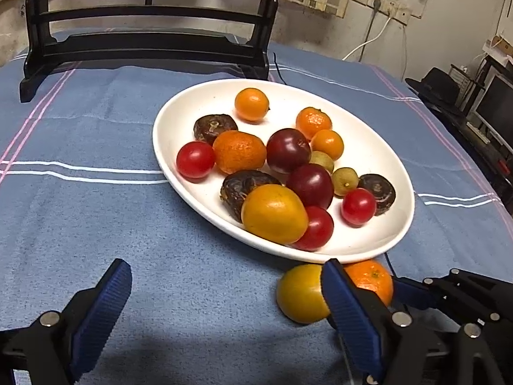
How wide is the lemon near x=273, y=212, for grasping purposes?
1) 41 mm 2) 169 mm 3) 105 mm 4) 66 mm
1)

Could you figure out which of the lemon near x=273, y=212 and the white plate near x=367, y=153 is farther away?
1) the white plate 2) the lemon
1)

How far is the white plate near x=367, y=153 located from the dark fruit near x=310, y=179?
1) 96 mm 2) 146 mm
2)

